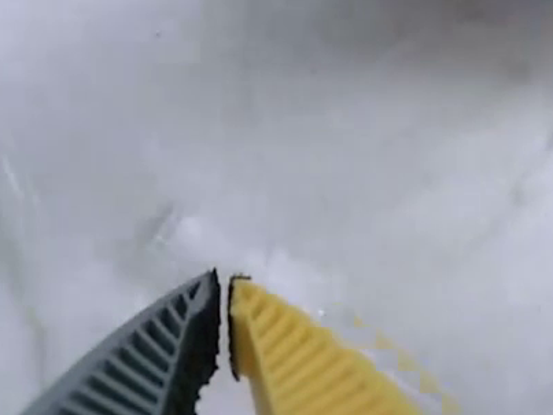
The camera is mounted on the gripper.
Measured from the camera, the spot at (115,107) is 15.4cm away.
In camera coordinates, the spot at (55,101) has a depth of 15.2cm.
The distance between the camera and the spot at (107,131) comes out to 15.4cm.
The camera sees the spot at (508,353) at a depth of 17.0cm.
